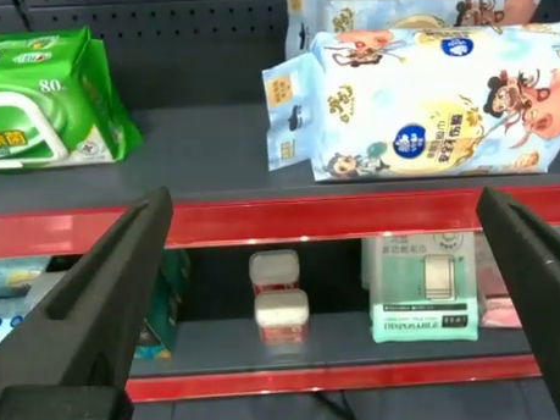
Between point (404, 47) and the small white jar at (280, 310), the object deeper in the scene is the small white jar at (280, 310).
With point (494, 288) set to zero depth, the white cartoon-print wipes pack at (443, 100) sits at -372 mm.
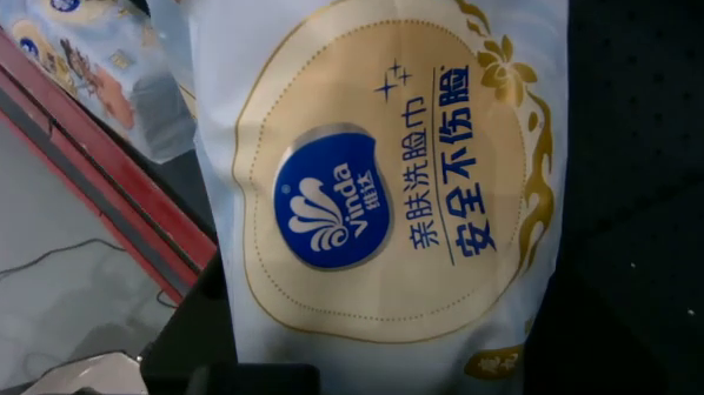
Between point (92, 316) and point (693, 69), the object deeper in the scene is point (92, 316).
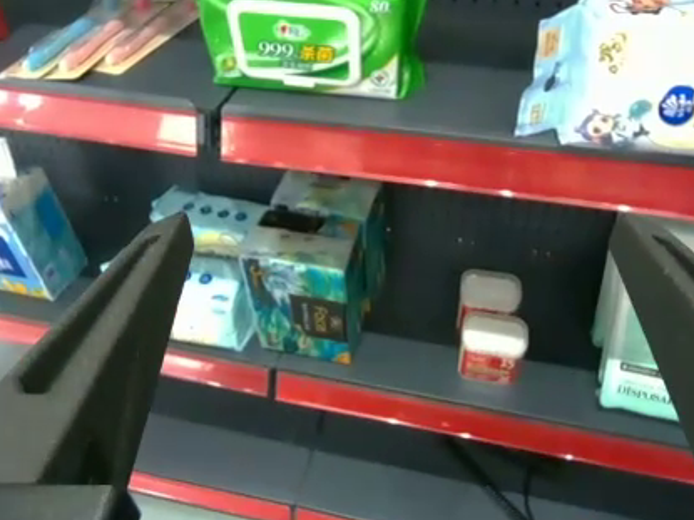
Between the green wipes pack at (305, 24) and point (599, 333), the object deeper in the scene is point (599, 333).
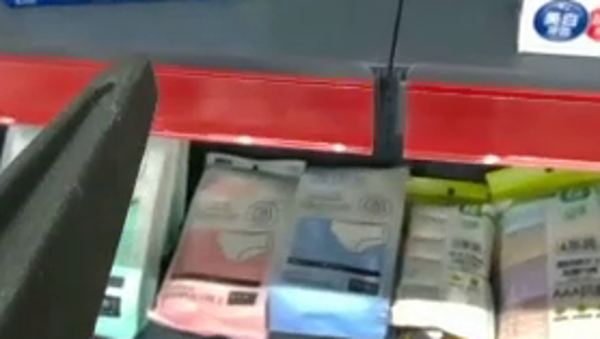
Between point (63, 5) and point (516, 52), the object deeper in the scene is point (63, 5).
